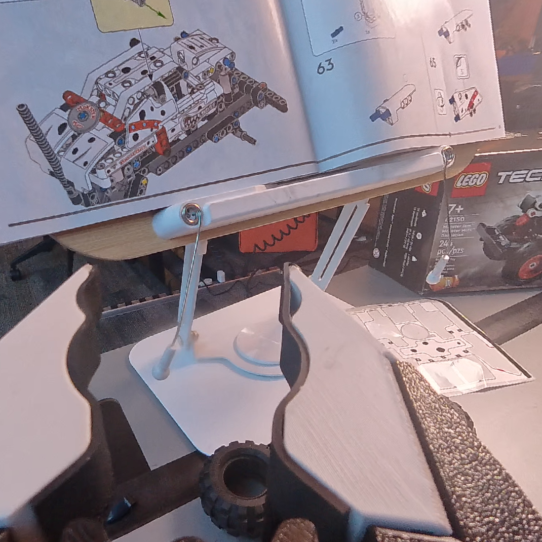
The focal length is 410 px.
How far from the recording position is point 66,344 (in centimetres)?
8.8

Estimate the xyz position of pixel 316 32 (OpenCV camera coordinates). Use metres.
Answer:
(0.021, -0.134, 0.259)

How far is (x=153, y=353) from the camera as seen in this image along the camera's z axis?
1.168ft

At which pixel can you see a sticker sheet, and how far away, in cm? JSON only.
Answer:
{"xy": [433, 348], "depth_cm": 37.9}

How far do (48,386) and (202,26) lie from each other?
21.4 cm

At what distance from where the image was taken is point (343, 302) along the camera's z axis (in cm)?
44.7

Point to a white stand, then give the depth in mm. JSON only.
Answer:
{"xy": [218, 384], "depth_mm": 325}

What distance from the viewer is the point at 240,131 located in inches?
9.27

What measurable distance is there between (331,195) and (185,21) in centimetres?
12.2

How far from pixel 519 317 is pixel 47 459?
0.461m

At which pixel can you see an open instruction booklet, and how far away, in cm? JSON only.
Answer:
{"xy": [113, 90], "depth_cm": 20.2}

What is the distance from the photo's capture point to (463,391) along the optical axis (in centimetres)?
33.6

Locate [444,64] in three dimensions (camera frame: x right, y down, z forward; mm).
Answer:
(112, -138, 323)

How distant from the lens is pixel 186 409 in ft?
0.979

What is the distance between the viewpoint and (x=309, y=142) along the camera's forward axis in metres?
0.259

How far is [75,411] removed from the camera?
2.81 inches

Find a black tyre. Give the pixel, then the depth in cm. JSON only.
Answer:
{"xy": [234, 490], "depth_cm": 23.3}

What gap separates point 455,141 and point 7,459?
13.20 inches
